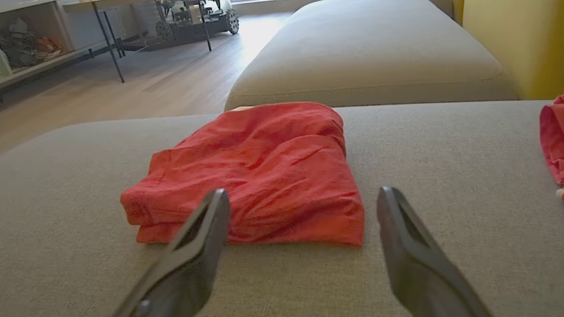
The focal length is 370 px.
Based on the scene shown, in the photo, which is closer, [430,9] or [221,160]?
[221,160]

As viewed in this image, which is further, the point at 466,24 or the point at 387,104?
the point at 466,24

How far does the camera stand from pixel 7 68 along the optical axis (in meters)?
2.123

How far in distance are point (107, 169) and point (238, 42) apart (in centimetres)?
263.4

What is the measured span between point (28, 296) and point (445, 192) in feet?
1.075

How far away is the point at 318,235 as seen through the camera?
251 mm

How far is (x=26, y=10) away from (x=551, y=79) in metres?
2.956

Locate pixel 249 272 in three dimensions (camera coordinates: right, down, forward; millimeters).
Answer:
(-22, 79, 253)

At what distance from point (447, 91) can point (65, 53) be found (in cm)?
263.0

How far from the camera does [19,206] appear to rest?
1.253ft

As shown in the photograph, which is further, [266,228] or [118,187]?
[118,187]

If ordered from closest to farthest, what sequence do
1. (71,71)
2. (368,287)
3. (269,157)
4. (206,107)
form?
1. (368,287)
2. (269,157)
3. (206,107)
4. (71,71)

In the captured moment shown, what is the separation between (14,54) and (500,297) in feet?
9.453

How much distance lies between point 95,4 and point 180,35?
0.981m

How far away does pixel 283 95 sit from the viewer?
722 mm

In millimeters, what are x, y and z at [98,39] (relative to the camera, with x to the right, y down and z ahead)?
(-1351, -878, 2768)

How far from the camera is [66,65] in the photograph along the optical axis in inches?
117.61

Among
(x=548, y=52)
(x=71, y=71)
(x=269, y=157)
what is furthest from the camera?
(x=71, y=71)

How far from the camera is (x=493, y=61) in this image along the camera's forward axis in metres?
0.692

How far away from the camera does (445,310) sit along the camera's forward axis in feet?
0.224

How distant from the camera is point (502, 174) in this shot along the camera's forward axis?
298 millimetres

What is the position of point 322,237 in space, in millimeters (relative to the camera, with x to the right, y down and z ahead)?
(28, 55, 251)

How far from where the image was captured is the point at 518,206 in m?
0.262
